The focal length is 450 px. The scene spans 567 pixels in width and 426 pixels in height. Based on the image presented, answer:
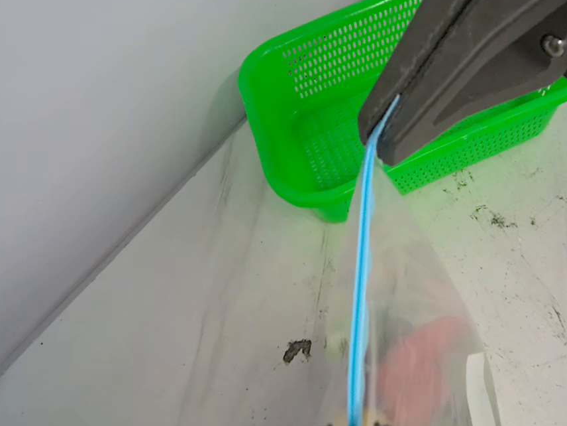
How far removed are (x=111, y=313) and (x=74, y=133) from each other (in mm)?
195

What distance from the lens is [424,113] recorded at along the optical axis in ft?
0.356

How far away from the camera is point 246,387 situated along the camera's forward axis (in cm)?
46.4

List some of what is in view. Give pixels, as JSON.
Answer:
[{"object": "light-blue zipper", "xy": [361, 294]}]

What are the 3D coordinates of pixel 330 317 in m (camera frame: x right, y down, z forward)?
(0.052, 0.102, 0.469)

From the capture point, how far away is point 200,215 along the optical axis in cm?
60.1

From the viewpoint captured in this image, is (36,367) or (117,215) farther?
(117,215)

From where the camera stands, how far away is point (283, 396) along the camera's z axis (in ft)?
1.465

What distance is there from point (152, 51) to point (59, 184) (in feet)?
0.581

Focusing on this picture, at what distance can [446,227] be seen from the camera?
1.574ft

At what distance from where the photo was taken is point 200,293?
540mm

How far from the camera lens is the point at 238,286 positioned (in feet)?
1.729

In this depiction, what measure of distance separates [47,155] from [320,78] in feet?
1.101

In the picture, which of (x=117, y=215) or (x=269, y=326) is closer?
(x=269, y=326)

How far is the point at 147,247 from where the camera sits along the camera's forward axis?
0.599 m

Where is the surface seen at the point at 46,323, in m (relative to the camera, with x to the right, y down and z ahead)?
(-0.277, 0.123, 0.595)

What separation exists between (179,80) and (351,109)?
226 millimetres

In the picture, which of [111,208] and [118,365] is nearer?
[118,365]
